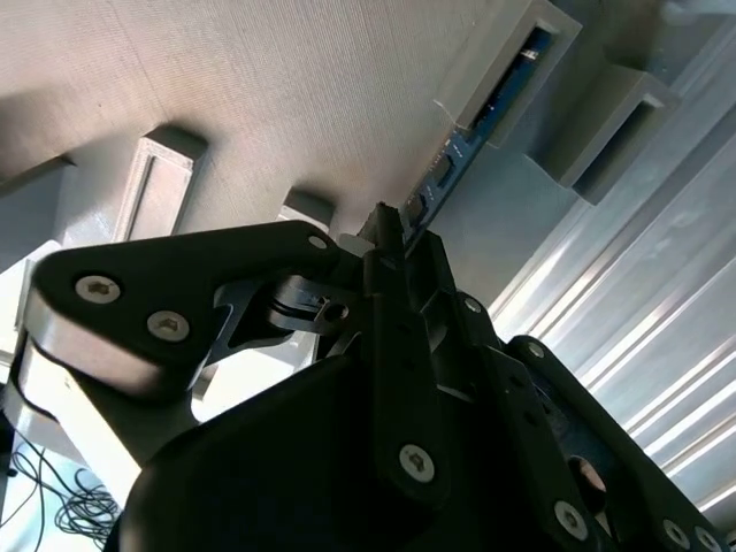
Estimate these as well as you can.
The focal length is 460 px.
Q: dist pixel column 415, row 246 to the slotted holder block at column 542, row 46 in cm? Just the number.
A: 6.7
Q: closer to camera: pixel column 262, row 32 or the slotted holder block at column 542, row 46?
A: slotted holder block at column 542, row 46
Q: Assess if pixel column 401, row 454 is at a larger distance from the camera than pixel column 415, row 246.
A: no
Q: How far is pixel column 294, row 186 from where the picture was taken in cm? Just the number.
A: 15.7
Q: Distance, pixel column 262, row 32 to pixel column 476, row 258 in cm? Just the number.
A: 10.4
